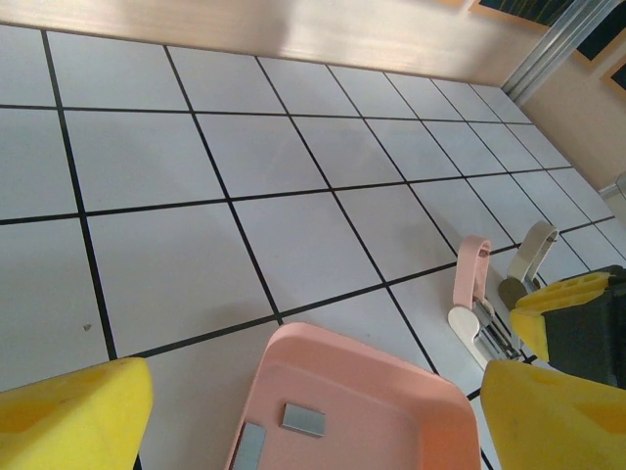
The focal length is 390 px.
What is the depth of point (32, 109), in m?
0.277
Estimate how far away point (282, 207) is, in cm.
31.8
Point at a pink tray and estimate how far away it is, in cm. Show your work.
Pixel: (396, 416)
Endpoints: (248, 396), (464, 396)
Size in pixels = 464 − 248 = 216 px
True size ≈ 12.4 cm
Distance = focal length × true size / size in pixels = 390 × 12.4 / 216 = 22.4 cm
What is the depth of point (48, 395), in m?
0.072
